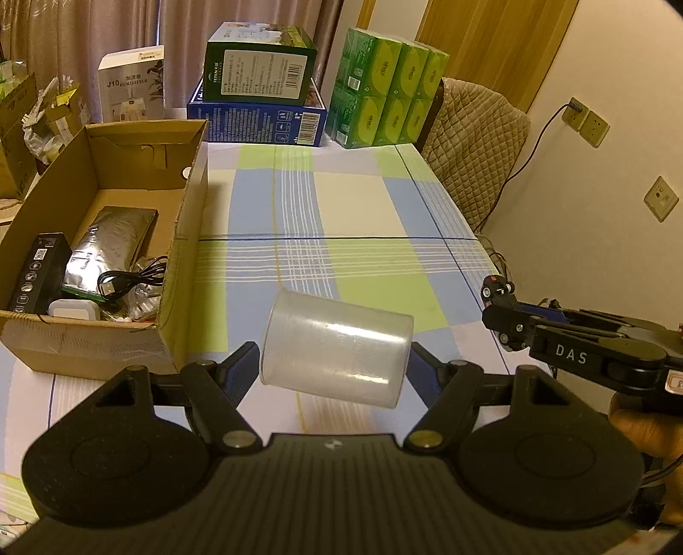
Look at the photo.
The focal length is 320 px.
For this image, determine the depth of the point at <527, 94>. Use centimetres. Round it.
80 centimetres, roughly.
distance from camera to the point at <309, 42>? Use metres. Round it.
Around 0.51 metres.
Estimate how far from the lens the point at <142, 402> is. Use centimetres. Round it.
Its depth is about 7 centimetres.
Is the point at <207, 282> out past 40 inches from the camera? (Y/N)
N
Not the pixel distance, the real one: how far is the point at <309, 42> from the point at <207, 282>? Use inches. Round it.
I'd say 19 inches.
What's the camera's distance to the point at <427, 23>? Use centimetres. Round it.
Close to 60 centimetres.
